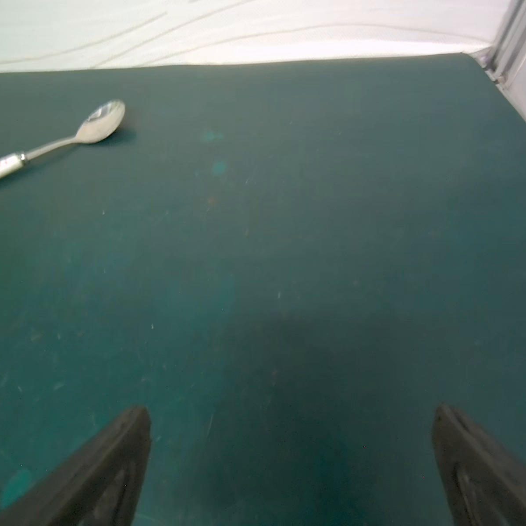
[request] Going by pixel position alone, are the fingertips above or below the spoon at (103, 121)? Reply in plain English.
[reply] In the picture, the fingertips are below the spoon at (103, 121).
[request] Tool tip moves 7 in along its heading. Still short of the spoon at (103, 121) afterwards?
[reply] yes
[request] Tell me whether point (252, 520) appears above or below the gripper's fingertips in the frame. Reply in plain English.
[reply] Point (252, 520) appears below the gripper's fingertips in the frame.
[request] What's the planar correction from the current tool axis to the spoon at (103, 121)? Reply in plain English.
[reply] The in-plane displacement from the gripper axis to the spoon at (103, 121) amounts to 18.3 cm to the left and 7.1 cm up.
